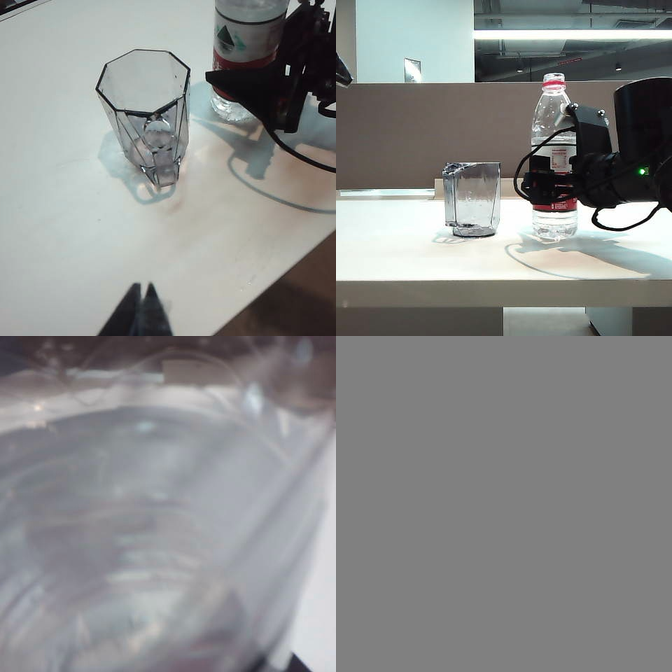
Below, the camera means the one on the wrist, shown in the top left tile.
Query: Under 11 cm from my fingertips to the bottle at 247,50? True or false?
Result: false
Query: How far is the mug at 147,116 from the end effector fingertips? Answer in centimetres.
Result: 17.0 cm
